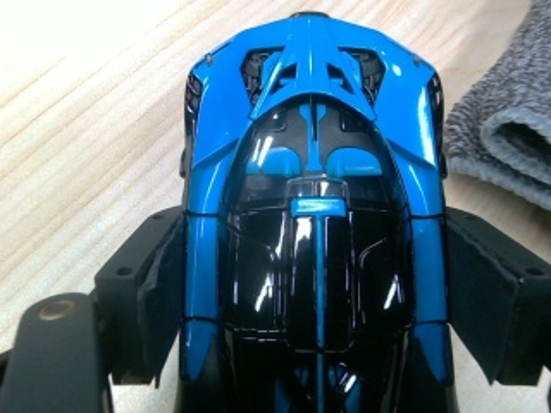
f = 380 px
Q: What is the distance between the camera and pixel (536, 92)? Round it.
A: around 5 inches
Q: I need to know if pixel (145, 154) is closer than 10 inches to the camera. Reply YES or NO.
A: YES
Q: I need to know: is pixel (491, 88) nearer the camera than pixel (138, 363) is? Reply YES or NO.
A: NO
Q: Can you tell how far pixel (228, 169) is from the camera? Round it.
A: around 3 inches
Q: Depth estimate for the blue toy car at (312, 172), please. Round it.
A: around 3 inches
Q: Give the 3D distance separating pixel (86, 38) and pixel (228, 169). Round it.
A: around 4 inches
